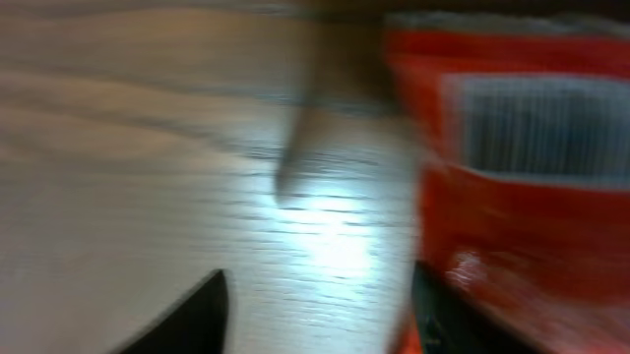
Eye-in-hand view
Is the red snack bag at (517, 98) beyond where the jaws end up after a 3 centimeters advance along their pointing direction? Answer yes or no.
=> no
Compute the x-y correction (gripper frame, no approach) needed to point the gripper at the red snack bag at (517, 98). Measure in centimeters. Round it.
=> 6 right; 5 up
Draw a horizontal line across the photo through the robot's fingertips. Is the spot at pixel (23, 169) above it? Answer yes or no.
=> yes
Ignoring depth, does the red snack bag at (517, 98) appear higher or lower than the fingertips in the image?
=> higher
